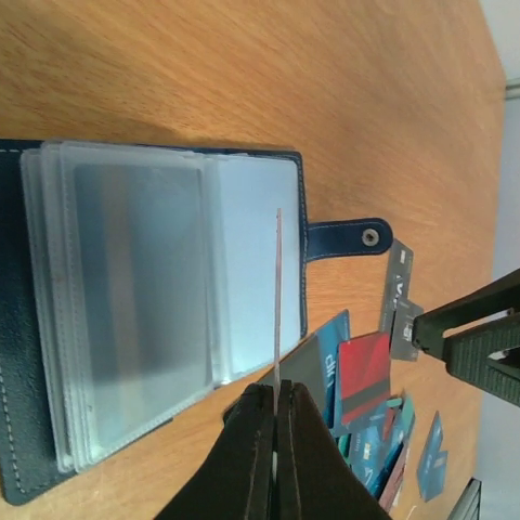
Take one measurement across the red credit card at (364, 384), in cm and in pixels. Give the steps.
Real size: about 5.5 cm
Endpoints: (364, 336), (364, 413)
Apparent size = 413 - 336 = 77 px
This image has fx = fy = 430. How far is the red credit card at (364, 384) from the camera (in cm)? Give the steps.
Distance = focal length * real size / apparent size = 430 * 5.5 / 77 = 30.7 cm
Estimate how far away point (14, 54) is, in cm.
11.6
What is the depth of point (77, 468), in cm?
12.3
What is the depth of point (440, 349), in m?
0.204
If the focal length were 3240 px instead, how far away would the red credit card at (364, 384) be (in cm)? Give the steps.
Distance = focal length * real size / apparent size = 3240 * 5.5 / 77 = 231.4 cm
